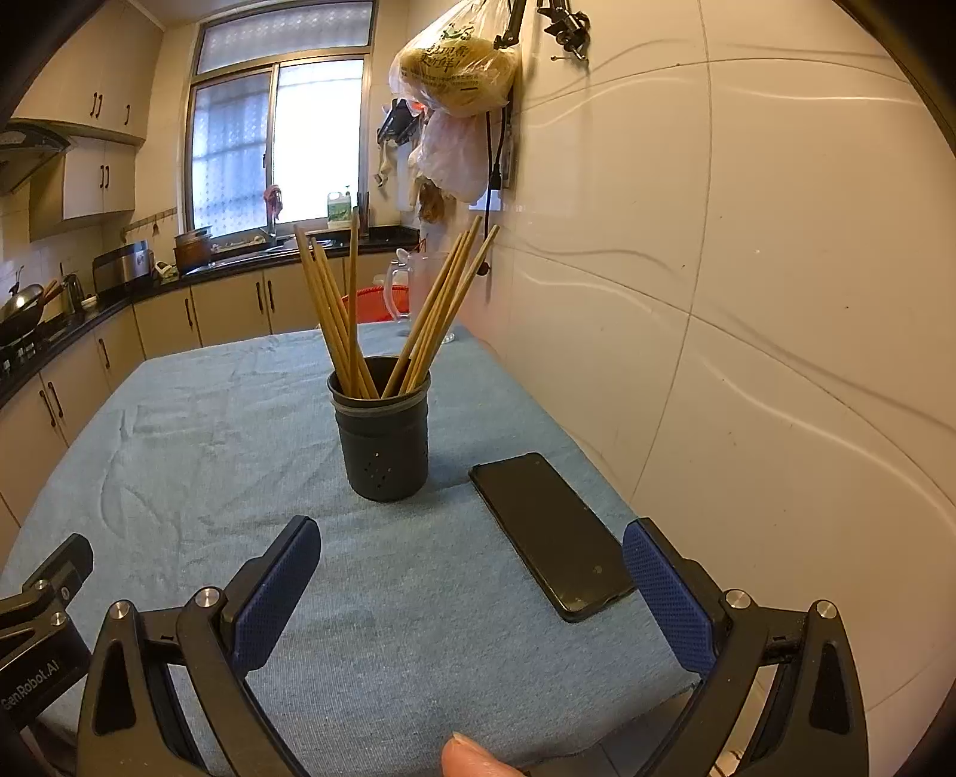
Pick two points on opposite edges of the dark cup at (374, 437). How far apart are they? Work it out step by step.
True size: about 7.0 cm
Endpoints: (340, 437), (427, 438)
Apparent size = sqrt((427 - 340)^2 + (438 - 437)^2) = 87 px
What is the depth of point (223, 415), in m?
0.40
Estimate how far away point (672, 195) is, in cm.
30.4
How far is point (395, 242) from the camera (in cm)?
147.5
